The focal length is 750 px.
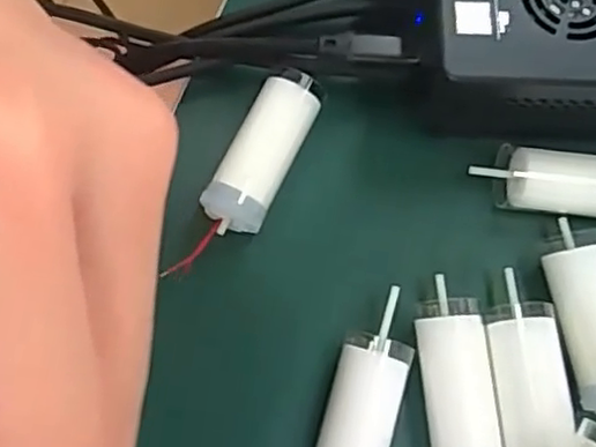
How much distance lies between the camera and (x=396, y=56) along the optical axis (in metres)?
0.24

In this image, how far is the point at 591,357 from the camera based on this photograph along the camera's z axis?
23.1cm

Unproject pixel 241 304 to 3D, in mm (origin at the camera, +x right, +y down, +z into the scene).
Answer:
(-19, 26, 251)

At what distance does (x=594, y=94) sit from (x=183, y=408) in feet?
0.53

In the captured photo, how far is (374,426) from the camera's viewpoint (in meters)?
0.22

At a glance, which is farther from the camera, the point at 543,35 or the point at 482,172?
the point at 482,172

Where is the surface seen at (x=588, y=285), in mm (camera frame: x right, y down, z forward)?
(87, 18, 233)

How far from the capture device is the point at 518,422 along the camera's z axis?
22.7 centimetres

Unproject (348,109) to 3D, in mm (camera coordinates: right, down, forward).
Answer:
(17, -40, 259)

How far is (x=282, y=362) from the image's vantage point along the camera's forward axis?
0.25 meters

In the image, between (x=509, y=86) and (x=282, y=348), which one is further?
(x=282, y=348)

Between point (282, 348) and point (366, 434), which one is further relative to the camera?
point (282, 348)

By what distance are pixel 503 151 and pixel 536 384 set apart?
7.3cm

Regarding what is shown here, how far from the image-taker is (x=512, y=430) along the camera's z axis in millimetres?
226

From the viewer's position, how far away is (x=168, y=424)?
0.25 metres

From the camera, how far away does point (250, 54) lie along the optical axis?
0.24 metres

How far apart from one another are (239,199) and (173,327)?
5.2cm

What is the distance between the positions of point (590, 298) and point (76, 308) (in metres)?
0.18

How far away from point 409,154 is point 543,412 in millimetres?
91

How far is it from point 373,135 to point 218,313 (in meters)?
0.08

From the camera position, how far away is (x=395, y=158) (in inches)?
10.18
